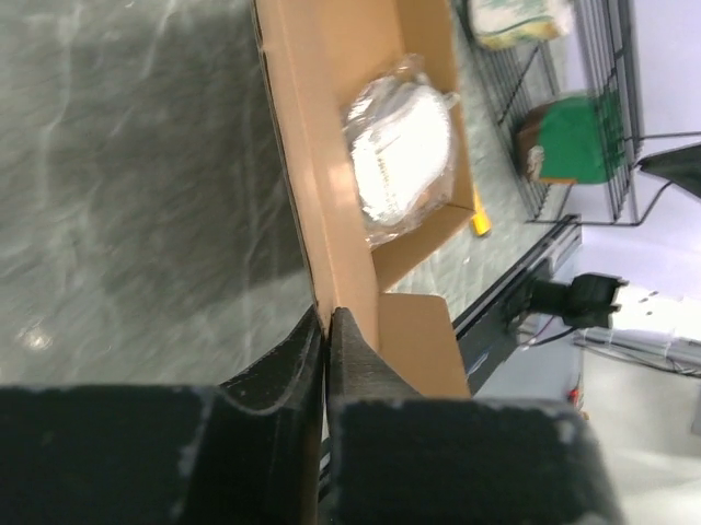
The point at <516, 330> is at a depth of 755 millimeters.
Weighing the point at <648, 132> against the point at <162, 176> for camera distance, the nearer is the point at <162, 176>.
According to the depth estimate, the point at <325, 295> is 133 millimeters from the camera.
